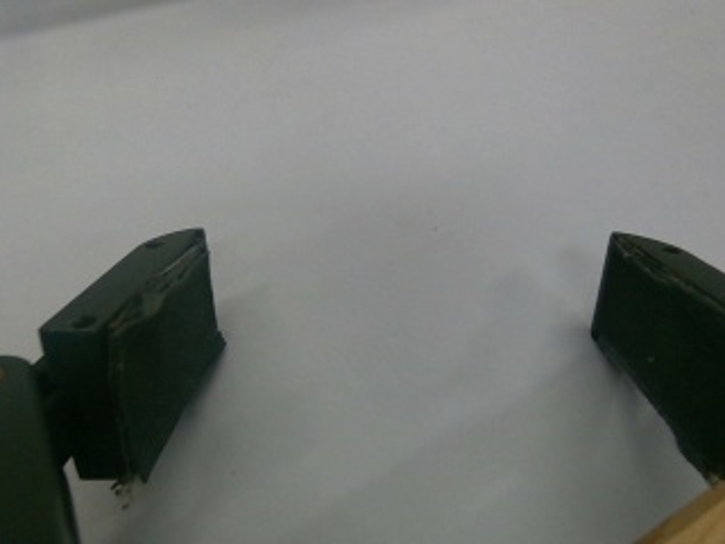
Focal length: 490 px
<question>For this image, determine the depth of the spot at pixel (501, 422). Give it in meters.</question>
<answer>Around 0.095 meters.</answer>
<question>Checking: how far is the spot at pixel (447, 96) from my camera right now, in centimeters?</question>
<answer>Depth: 15.0 centimeters.</answer>
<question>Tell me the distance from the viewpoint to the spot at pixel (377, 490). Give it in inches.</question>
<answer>3.5 inches from the camera.</answer>
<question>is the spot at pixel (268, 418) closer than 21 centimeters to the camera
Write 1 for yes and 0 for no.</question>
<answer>1</answer>
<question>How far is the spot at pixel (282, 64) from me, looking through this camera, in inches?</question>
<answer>6.2 inches, roughly.</answer>
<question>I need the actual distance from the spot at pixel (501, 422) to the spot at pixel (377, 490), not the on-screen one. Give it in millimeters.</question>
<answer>They're about 27 millimeters apart.</answer>
